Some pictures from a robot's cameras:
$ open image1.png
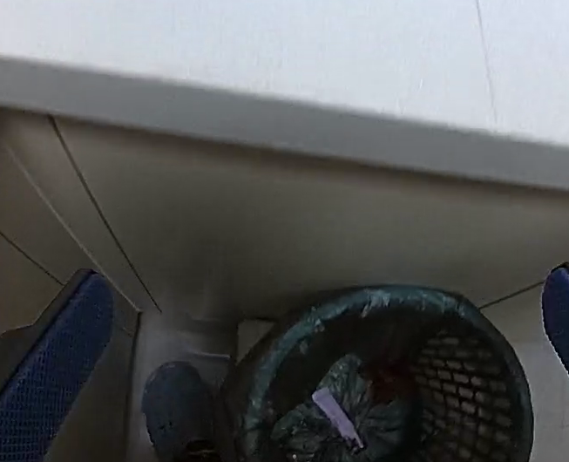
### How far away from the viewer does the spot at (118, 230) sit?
42.0 cm.

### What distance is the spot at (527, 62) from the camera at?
19.5 cm.

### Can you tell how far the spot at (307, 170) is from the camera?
27.9 cm.

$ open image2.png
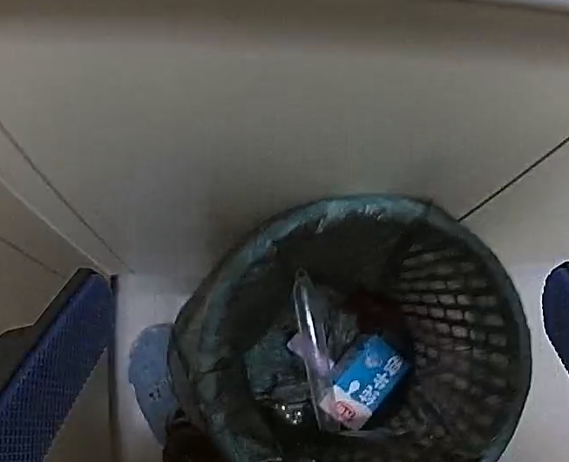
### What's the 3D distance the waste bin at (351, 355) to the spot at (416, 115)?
39.8 cm.

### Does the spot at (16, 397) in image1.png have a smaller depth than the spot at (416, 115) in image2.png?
Yes.

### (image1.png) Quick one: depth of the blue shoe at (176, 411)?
87.8 cm.

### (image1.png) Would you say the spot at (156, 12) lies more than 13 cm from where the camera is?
Yes.

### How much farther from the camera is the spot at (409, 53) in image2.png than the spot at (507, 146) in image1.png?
5.3 cm.

